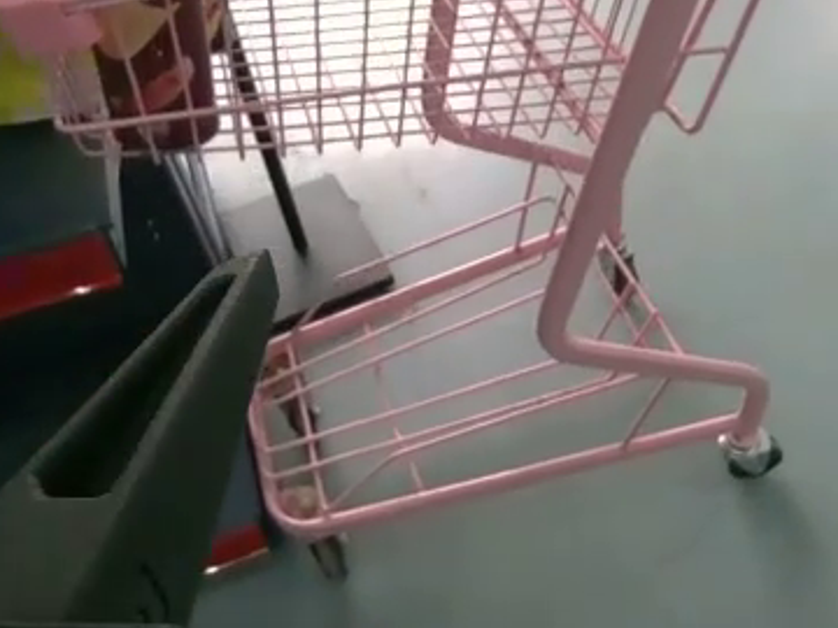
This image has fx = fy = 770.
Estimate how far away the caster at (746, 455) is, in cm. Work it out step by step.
Physical size: about 7.4 cm
Edges: (724, 458), (782, 452)
Size in the image = sqrt((782 - 724)^2 + (458 - 452)^2) = 58 px
Distance from the camera = focal length * physical size / size in the image = 770 * 7.4 / 58 = 98.2 cm
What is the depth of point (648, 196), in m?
1.37
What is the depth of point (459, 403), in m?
1.07
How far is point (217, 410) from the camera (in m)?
0.10
